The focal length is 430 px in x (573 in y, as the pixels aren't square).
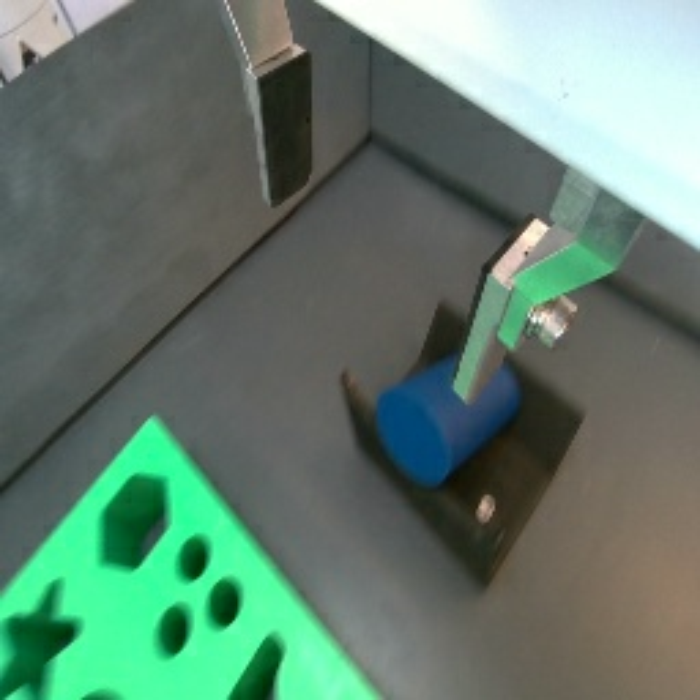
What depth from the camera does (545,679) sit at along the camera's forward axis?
249 mm

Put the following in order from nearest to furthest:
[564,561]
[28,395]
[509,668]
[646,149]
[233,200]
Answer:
[646,149]
[509,668]
[564,561]
[28,395]
[233,200]

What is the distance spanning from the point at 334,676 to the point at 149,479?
0.169 meters

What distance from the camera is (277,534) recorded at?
0.317 meters

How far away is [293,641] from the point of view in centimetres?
23.6

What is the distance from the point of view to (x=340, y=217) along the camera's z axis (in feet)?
1.515

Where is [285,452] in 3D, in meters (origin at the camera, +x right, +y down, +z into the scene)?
(-0.045, 0.060, 0.347)

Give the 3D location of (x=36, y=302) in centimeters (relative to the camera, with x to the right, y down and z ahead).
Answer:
(-27.3, -3.4, 38.0)

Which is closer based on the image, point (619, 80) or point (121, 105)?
point (619, 80)

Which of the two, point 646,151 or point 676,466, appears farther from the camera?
point 676,466

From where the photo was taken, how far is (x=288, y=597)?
0.811ft

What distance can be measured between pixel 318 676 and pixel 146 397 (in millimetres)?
259

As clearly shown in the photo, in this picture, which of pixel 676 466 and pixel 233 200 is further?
pixel 233 200

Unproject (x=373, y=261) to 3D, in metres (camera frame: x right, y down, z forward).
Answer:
(0.031, -0.068, 0.424)

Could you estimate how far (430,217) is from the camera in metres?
0.438

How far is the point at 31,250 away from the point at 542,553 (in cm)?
45.3

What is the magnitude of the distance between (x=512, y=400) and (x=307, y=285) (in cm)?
21.3

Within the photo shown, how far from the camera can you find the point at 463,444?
0.799ft

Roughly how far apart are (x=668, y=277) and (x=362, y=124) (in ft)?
1.069

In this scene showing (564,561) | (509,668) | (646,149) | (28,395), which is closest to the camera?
(646,149)

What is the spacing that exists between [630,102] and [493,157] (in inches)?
15.17

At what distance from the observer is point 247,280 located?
44.3 centimetres

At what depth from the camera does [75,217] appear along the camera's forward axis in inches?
15.36
